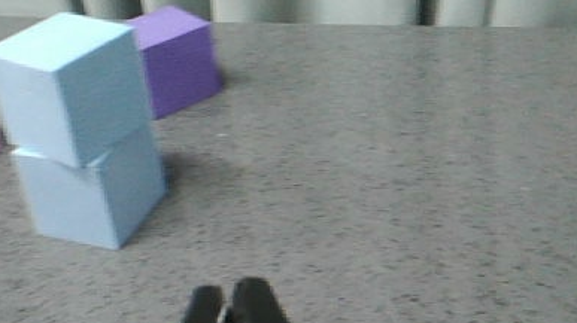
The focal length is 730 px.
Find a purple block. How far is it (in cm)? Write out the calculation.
Position in the image: (172, 39)
Endpoints: (165, 8), (191, 103)
Span in the image = sqrt((191 - 165)**2 + (103 - 8)**2) = 98 px
Physical span ~ 7.8 cm
Distance = focal length * physical span / span in the image = 730 * 7.8 / 98 = 58.1 cm
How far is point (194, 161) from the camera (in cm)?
50.2
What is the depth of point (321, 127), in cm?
51.9
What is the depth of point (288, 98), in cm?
55.8
